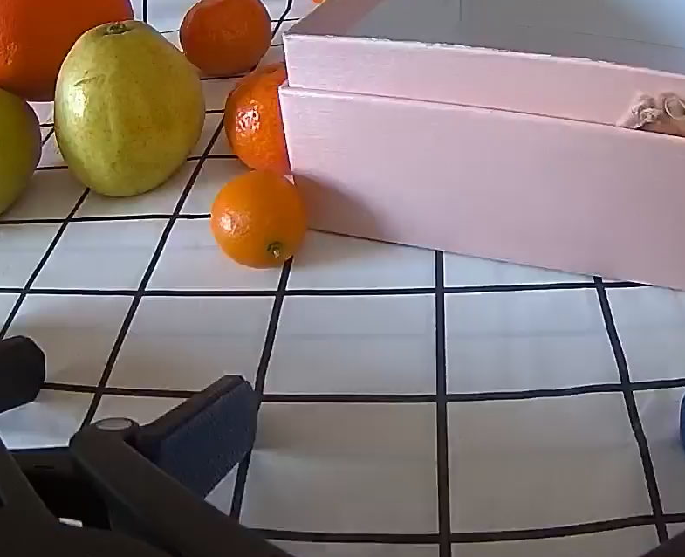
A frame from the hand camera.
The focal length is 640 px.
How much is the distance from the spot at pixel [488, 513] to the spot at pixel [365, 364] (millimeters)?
55
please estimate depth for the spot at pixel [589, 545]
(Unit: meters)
0.126
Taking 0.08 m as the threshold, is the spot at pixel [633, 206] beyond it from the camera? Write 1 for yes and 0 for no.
1
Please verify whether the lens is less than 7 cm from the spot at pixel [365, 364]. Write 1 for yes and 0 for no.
0
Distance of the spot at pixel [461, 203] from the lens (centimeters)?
18.5
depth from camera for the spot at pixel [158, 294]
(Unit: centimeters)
20.5
